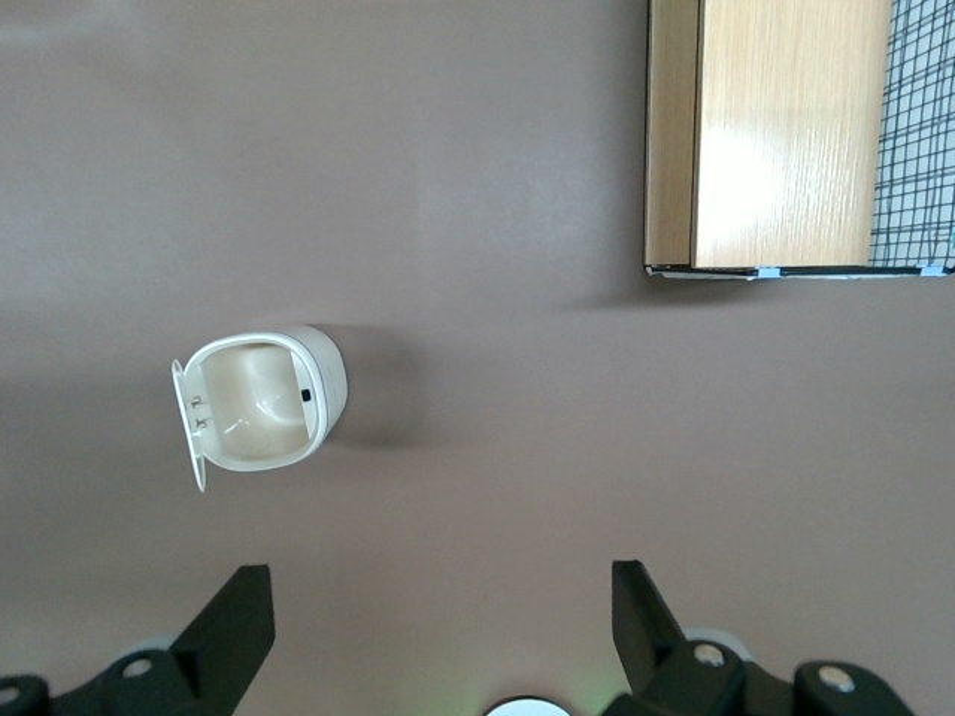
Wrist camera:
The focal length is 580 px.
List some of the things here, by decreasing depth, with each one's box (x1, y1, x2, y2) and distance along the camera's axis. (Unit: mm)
1. white plastic container: [172, 325, 348, 492], 633 mm
2. light wooden box: [645, 0, 891, 276], 486 mm

